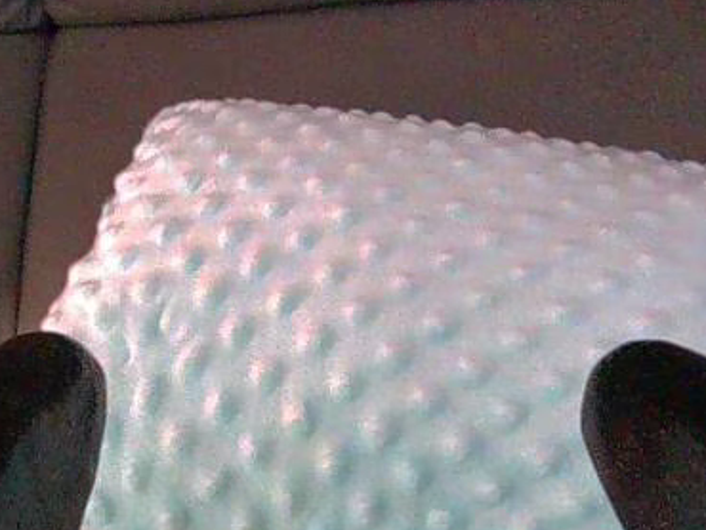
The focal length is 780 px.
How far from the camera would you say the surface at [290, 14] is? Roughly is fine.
0.57 m

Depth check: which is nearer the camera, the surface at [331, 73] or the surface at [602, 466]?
the surface at [602, 466]

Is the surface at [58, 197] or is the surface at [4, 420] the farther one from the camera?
the surface at [58, 197]

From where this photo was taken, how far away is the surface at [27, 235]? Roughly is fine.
0.43 m

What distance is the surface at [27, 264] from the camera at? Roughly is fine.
0.42 m

